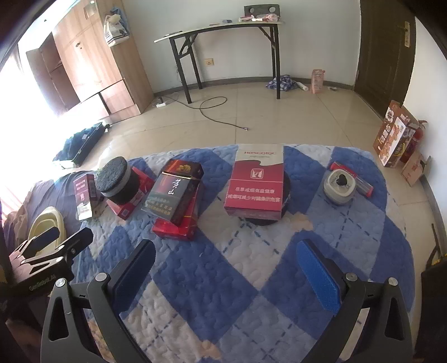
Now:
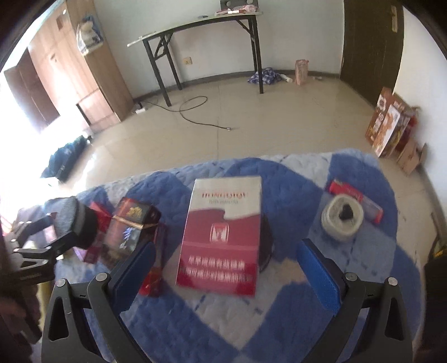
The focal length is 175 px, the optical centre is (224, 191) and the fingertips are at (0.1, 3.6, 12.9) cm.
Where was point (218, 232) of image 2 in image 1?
[256, 173]
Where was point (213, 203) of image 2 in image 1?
[252, 157]
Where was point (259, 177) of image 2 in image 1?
[281, 144]
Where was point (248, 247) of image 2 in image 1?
[277, 181]
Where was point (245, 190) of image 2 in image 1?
[274, 150]
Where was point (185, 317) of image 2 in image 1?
[214, 259]
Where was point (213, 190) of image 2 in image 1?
[252, 150]
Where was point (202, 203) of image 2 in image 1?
[244, 157]
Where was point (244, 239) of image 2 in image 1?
[274, 177]
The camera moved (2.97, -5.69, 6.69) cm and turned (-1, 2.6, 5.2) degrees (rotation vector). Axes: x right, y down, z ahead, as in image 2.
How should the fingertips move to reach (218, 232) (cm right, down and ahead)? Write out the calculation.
Match in image 1: (256, 173)
Lens distortion: small
Corrected for the turn = (256, 173) rotated by (1, -2.6, -5.2) degrees = (246, 168)
Disparity in y = 168 − 232 = -64 px
Pixels from centre = 168 − 191 = -23 px
Depth = (focal length × move down − pixels from centre × move ahead) / disparity = (175 × (-5.69) − (-23) × 6.69) / (-64) = (-995.75 − (-153.87)) / (-64) = -841.88 / (-64) = 13.2 cm
Right of the camera = (x − centre x) × depth / focal length = (218 − 224) × 13.2 / 175 = -0.5 cm
Down from the camera = (y − centre y) × depth / focal length = (232 − 191) × 13.2 / 175 = 3.1 cm
From the fingertips = (right, down, depth) − fingertips = (-0.5, 3.1, 13.2) − (0.1, 3.6, 12.9) = (-0.6, -0.5, 0.3) cm
Between the fingers? yes
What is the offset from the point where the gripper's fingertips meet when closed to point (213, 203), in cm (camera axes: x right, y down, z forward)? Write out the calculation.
Match in image 1: (252, 157)
Lens distortion: small
Corrected for the turn = (252, 157) rotated by (1, -2.6, -5.2) degrees = (241, 152)
Disparity in y = 152 − 203 = -51 px
Pixels from centre = 152 − 191 = -39 px
Depth = (focal length × move down − pixels from centre × move ahead) / disparity = (175 × (-5.69) − (-39) × 6.69) / (-51) = (-995.75 − (-260.91)) / (-51) = -734.84 / (-51) = 14.4 cm
Right of the camera = (x − centre x) × depth / focal length = (213 − 224) × 14.4 / 175 = -0.9 cm
Down from the camera = (y − centre y) × depth / focal length = (203 − 191) × 14.4 / 175 = 1.0 cm
From the fingertips = (right, down, depth) − fingertips = (-0.9, 1.0, 14.4) − (0.1, 3.6, 12.9) = (-1.0, -2.6, 1.5) cm
Between the fingers? no
